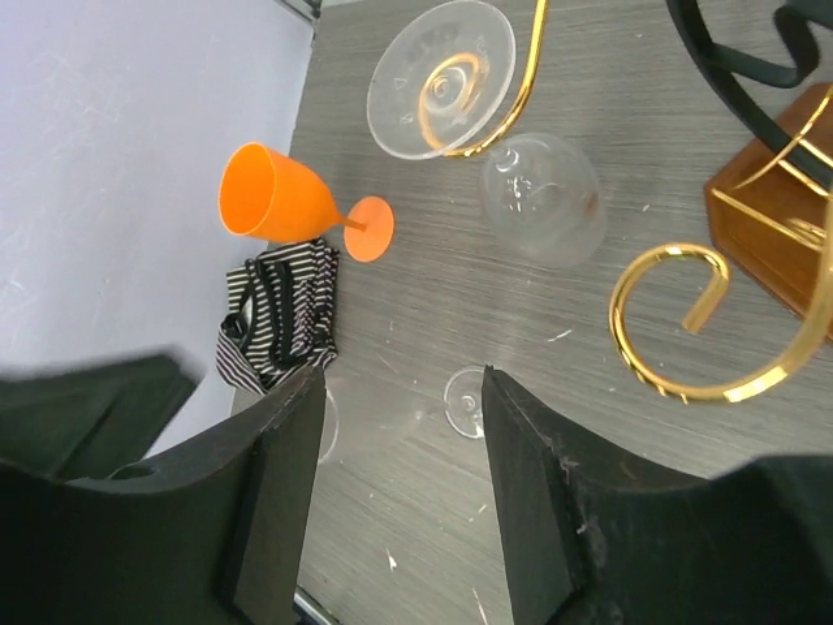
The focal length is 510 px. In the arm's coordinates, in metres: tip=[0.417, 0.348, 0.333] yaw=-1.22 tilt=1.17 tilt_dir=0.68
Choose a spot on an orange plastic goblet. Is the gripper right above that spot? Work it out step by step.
Orange plastic goblet: pixel (293, 208)
Where the gripper would land: (645, 400)
Error right in the picture ~ -0.243 m
Error up in the picture ~ 0.166 m
Picture right, in the arm's axes = (cos(yaw), sin(yaw)) = (cos(-1.22), sin(-1.22)) = (0.344, -0.939)
Picture up, in the arm's axes = (-sin(yaw), cos(yaw)) = (0.939, 0.344)
Move = error right * picture right + error up * picture up = -0.243 * (0.344, -0.939) + 0.166 * (0.939, 0.344) = (0.072, 0.285) m
Goal = tip + move = (0.417, 0.348) + (0.072, 0.285) = (0.489, 0.633) m
Distance to move = sqrt(0.072**2 + 0.285**2) = 0.294 m
Lined up (within 0.02 m)? 0.294 >= 0.02, so no
